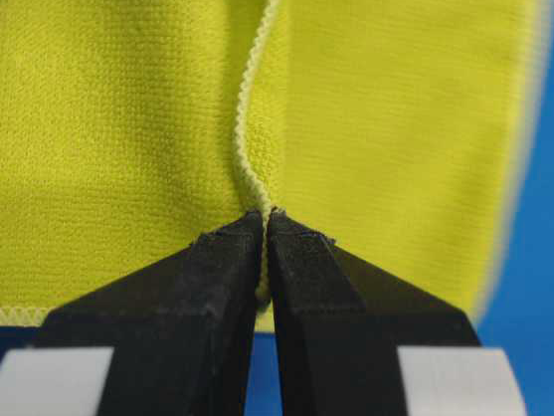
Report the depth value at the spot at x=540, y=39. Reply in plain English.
The estimated depth of the spot at x=540, y=39 from the camera is 16.7 cm.
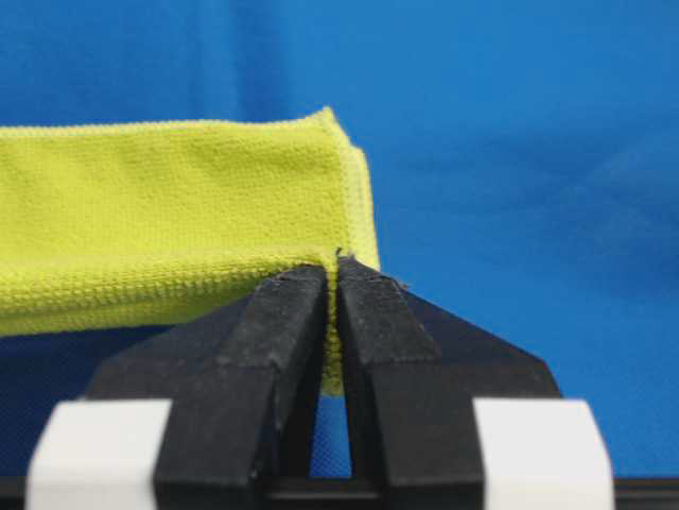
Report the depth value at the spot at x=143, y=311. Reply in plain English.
The estimated depth of the spot at x=143, y=311 from the camera is 15.4 cm.
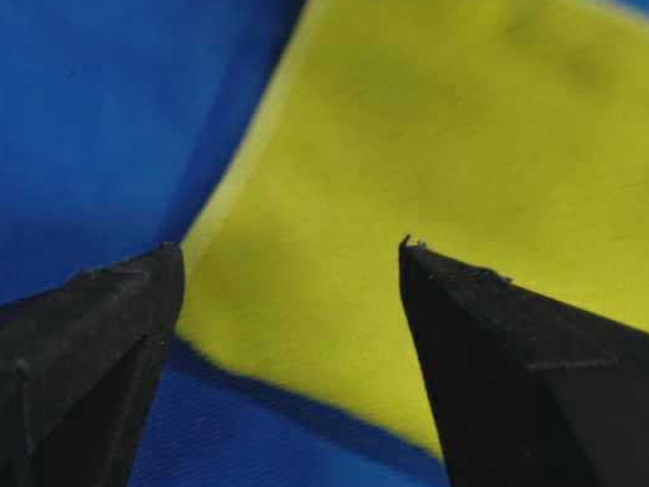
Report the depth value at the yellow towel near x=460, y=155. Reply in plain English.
The estimated depth of the yellow towel near x=460, y=155 from the camera is 20.6 cm.
